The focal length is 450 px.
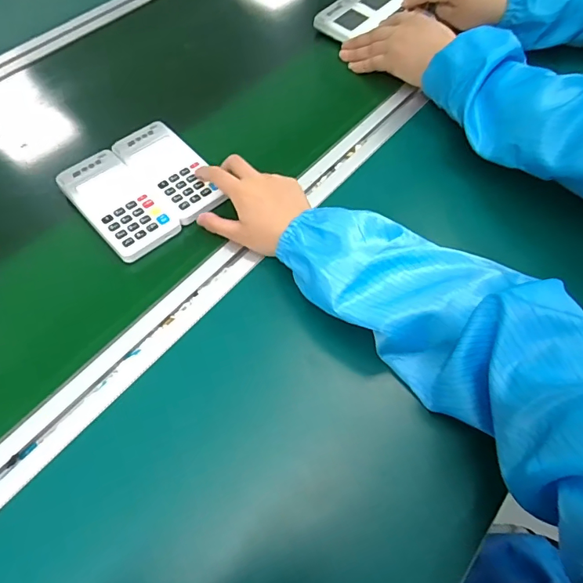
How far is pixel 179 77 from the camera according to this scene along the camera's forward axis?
0.657m

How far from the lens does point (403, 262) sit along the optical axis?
398 millimetres

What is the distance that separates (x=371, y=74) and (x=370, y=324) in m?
0.412

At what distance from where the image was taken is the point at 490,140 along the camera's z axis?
1.621 feet

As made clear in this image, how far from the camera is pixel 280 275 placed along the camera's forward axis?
1.486ft

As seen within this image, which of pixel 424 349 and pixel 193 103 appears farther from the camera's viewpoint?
pixel 193 103

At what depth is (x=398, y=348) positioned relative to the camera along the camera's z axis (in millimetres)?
405

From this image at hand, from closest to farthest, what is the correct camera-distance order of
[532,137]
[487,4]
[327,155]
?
[532,137] < [327,155] < [487,4]

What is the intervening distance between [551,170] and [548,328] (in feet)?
0.661

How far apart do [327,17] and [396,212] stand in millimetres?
308

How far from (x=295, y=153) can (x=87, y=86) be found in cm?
31.8

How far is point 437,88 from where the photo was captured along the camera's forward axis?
1.807 feet

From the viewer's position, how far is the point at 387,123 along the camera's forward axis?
58.7 cm

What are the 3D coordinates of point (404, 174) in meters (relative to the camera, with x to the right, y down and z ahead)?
(0.154, -0.159, 0.618)

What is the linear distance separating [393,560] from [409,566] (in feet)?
0.040

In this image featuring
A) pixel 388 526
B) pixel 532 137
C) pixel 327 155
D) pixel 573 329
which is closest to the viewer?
pixel 573 329

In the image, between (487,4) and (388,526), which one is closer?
(388,526)

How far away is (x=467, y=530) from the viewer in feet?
1.172

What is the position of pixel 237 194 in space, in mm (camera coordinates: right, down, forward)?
(-53, -95, 447)

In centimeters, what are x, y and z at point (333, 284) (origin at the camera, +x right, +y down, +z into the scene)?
(3.6, -0.6, 39.3)

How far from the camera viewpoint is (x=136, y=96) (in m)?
0.647

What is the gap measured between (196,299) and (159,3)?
48.6cm

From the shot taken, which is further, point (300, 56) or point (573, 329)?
point (300, 56)
